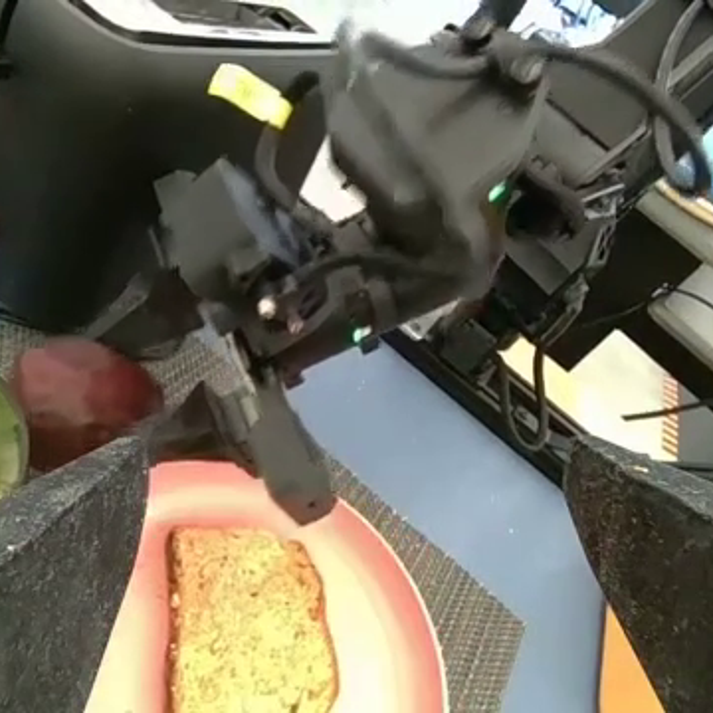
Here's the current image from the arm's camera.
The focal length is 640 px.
The brown toast slice: how do the jaws need to move on all three axes to get there?
Left 1 inch, down 7 inches, forward 5 inches

sideways move needed to align with the small dark red apple?
Left 4 inches

Along the approach vector, what's the offset from the TCP to the small dark red apple?
Approx. 7 inches

